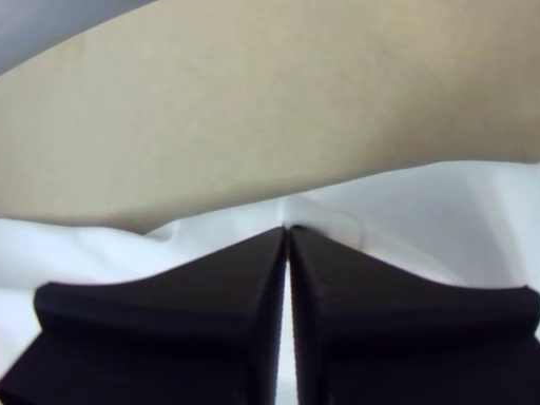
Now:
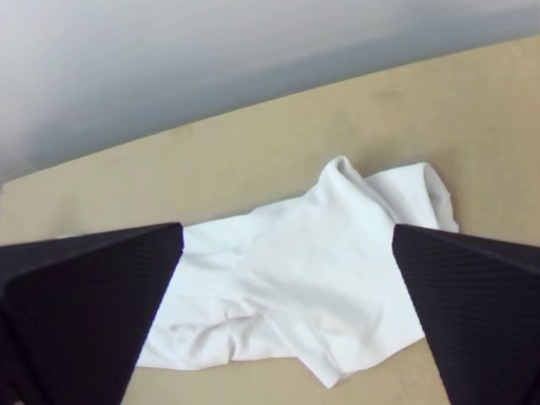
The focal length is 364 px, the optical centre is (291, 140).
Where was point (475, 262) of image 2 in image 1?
on the gripper
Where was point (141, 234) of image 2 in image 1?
on the gripper
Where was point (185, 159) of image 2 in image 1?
[72, 99]
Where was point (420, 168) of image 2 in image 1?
out of view
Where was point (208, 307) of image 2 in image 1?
hidden
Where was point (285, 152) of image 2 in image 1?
[237, 89]
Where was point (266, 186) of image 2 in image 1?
[201, 159]
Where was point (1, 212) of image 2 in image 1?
out of view
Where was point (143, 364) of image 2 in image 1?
hidden
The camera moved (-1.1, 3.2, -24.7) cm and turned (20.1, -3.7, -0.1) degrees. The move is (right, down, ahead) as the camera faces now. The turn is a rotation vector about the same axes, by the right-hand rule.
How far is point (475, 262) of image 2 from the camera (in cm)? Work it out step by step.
Same point in image 1: it moves with the camera, so can't triangulate
Depth ≈ 6.5 cm
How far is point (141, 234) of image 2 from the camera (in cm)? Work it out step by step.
Same point in image 1: it moves with the camera, so can't triangulate
Depth ≈ 8.0 cm
